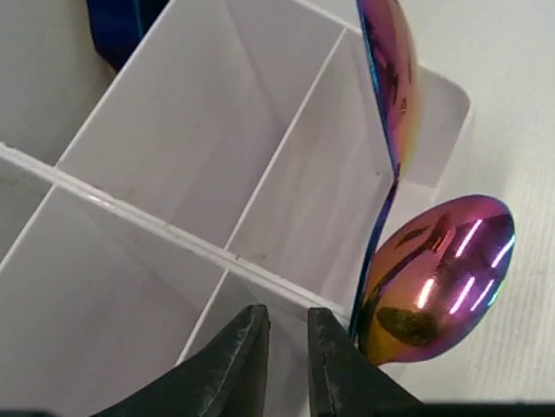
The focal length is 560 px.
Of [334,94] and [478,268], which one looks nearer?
[478,268]

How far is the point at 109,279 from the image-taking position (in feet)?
0.602

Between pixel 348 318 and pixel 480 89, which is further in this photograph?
pixel 480 89

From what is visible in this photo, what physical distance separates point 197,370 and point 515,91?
9.27 inches

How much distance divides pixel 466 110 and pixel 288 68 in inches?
2.85

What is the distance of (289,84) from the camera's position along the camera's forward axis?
237mm

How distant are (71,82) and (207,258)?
10.1 centimetres

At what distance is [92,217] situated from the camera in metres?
0.170

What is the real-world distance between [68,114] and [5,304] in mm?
89

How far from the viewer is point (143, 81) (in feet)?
0.609

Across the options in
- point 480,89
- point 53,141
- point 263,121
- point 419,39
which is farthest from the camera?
point 419,39

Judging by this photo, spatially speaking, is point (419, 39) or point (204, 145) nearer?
point (204, 145)

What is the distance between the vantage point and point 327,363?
9.9 cm

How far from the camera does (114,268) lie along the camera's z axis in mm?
183

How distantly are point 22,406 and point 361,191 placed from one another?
0.518 feet

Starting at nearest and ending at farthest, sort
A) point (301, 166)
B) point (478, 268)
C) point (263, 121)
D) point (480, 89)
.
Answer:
point (478, 268)
point (301, 166)
point (263, 121)
point (480, 89)

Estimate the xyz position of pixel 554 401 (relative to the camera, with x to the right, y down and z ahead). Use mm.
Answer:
(104, 73, 200)

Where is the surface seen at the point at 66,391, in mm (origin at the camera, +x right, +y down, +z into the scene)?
(-67, 59, 179)

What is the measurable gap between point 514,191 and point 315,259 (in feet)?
0.320

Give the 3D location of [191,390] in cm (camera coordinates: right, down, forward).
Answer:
(-1.3, 2.9, 8.7)

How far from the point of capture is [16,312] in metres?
0.157

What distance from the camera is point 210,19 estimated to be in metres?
0.207

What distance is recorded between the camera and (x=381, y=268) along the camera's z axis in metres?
0.155
